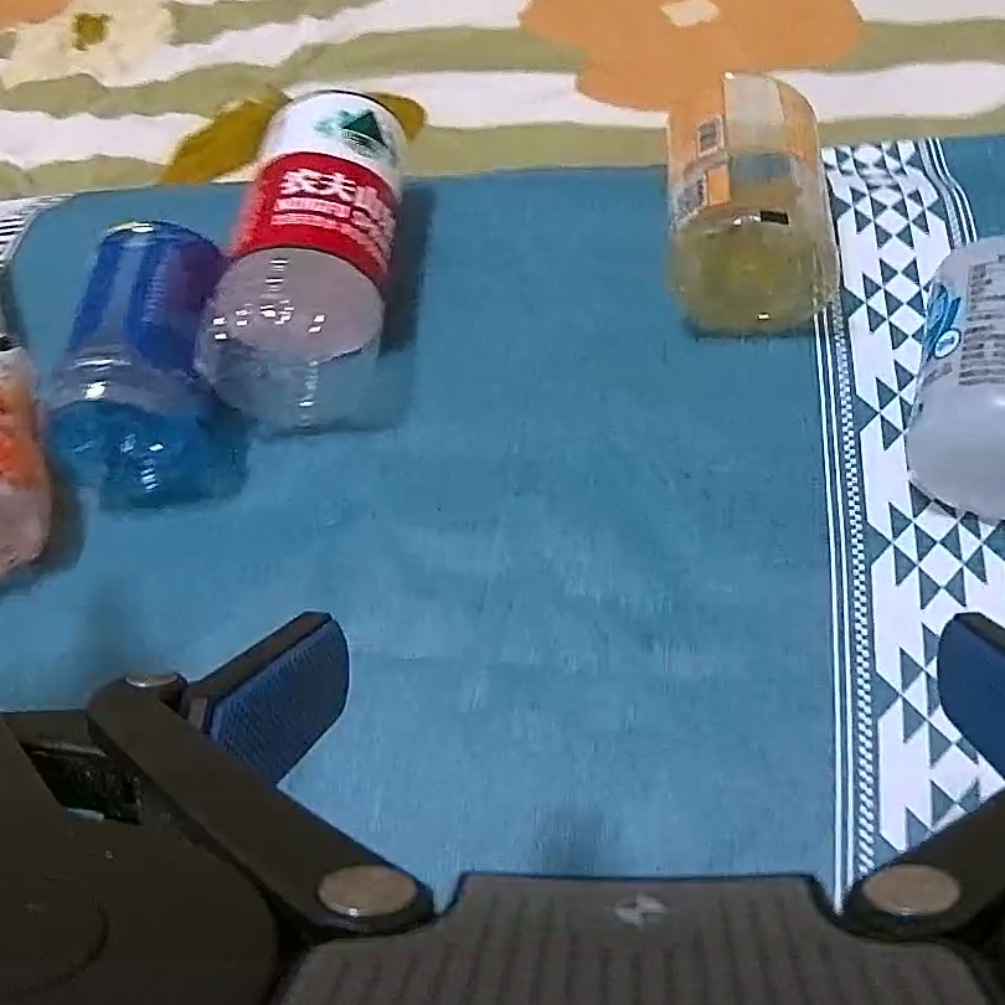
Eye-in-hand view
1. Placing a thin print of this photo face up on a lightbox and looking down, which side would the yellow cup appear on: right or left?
right
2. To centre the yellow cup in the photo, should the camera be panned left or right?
right
